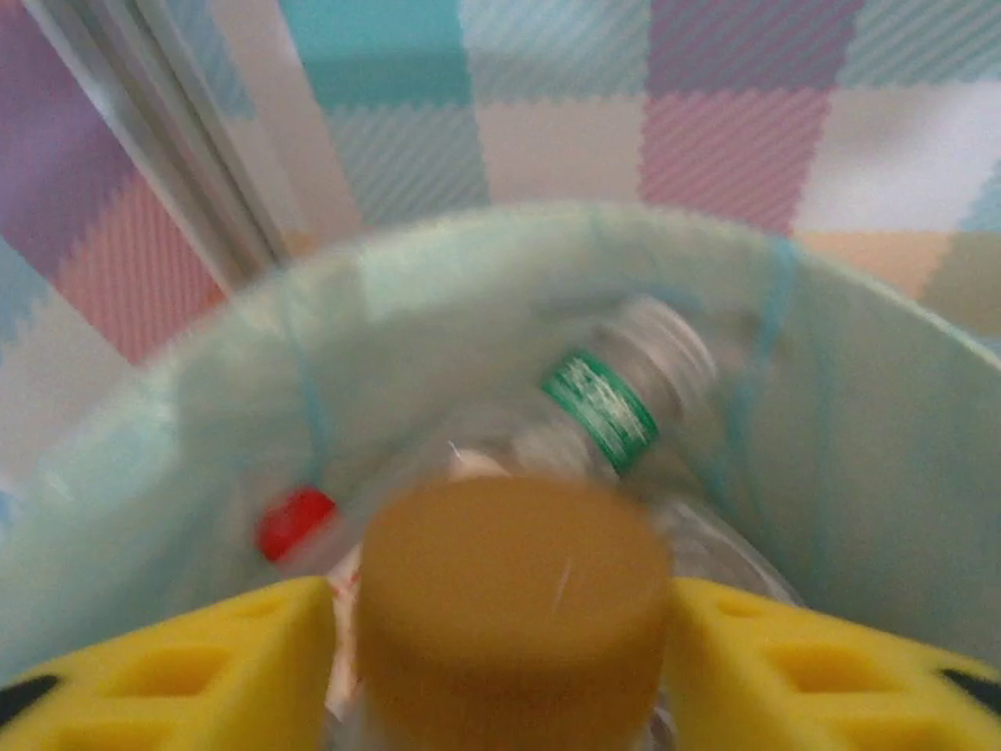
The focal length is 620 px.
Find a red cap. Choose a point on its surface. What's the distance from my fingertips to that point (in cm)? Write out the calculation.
Where the fingertips would meet: at (496, 610), depth ≈ 9.3 cm
Red cap: at (294, 521), depth ≈ 22.1 cm
Ahead = object depth − fingertip depth = 22.1 − 9.3 = 12.8 cm
Right of the fingertips ≈ -7.2 cm
Down from the fingertips ≈ 1.7 cm
Total distance = √(ahead² + right² + down²) = √(12.8² + (-7.2)² + 1.7²) = 14.8 cm
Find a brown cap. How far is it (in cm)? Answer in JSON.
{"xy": [509, 604], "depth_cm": 7.8}
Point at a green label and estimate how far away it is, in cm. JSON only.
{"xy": [604, 409], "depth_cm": 20.5}
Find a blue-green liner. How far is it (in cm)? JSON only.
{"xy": [876, 470], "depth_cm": 17.2}
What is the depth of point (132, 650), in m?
0.069
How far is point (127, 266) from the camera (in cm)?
33.1
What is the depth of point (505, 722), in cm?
7.6
